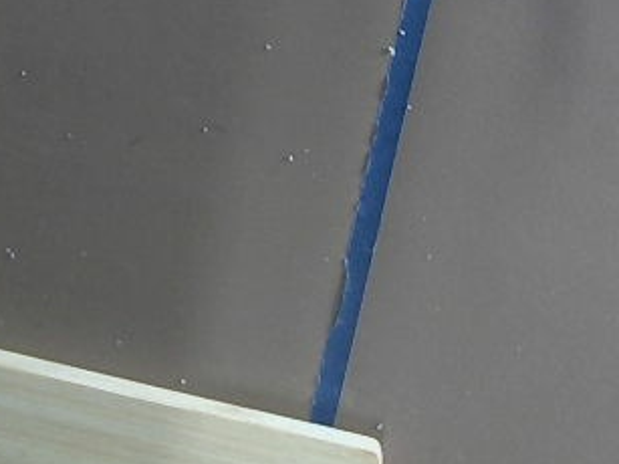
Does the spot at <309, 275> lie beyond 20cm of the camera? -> Yes.
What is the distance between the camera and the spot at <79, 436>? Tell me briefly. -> 36.3cm or so.
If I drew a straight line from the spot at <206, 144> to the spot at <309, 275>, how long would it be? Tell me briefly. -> My estimate is 6.5cm.
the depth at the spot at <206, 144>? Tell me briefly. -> Roughly 36.4cm from the viewpoint.
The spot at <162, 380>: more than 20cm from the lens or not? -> Yes.
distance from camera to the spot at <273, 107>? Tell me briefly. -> 36.1cm, roughly.
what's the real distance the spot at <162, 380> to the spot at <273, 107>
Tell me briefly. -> The distance is about 11.4cm.
